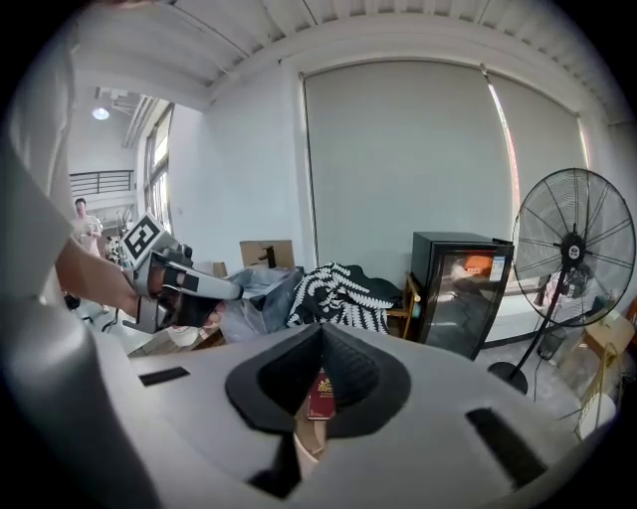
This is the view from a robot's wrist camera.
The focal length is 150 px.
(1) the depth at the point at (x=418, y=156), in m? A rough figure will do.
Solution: The depth is 0.91 m.
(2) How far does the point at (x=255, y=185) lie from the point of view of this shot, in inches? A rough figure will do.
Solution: The camera is 48 in from the point at (x=255, y=185).
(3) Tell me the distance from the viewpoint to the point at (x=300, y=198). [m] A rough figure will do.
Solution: 1.11 m, roughly.
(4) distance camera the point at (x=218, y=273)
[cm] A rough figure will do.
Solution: Roughly 162 cm.
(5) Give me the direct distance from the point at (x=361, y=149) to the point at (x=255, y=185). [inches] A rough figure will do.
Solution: It comes to 37 in.
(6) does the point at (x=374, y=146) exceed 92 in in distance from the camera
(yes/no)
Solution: no
